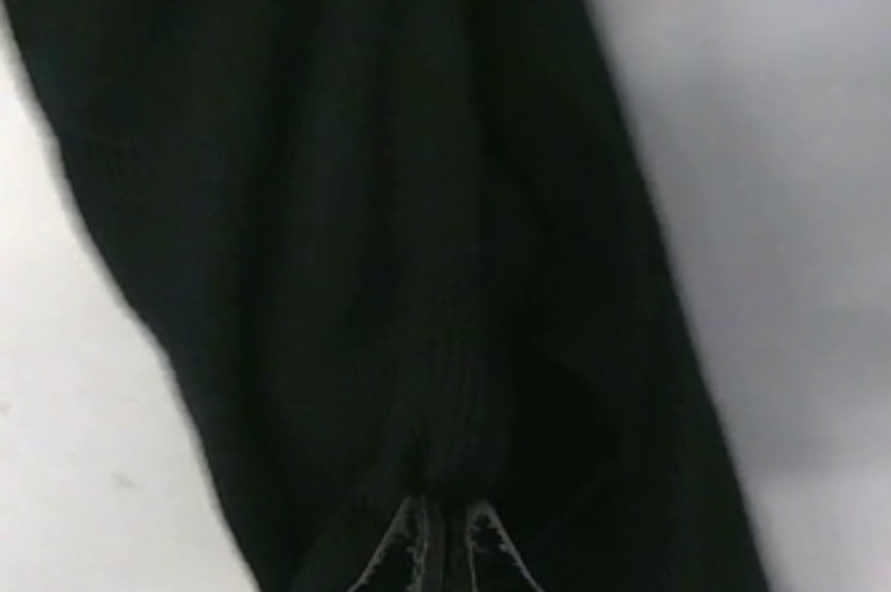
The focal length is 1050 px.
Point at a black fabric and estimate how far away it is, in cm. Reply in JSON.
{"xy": [305, 38], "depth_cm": 14.3}
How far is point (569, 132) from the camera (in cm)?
14.4
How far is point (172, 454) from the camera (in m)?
0.182
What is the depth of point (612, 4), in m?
0.140
